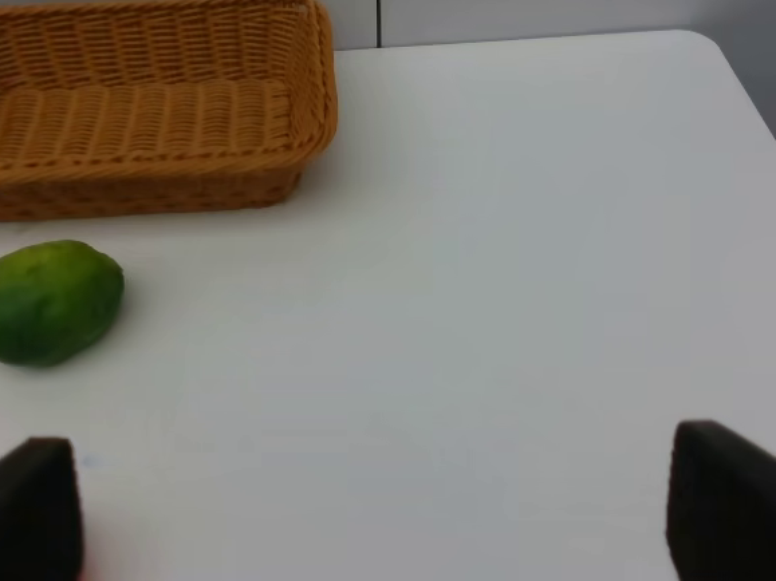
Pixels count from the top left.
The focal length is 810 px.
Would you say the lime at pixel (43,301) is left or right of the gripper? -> left
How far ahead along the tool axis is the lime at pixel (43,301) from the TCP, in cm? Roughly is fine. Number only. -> 29
